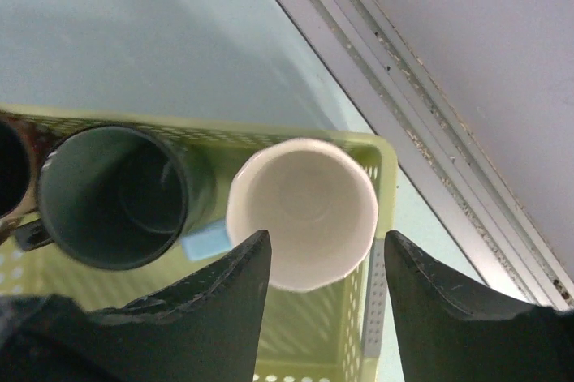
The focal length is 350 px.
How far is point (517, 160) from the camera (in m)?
0.291
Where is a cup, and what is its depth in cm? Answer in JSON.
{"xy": [302, 191], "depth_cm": 29.3}
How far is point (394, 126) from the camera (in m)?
0.318
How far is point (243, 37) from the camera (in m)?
0.289
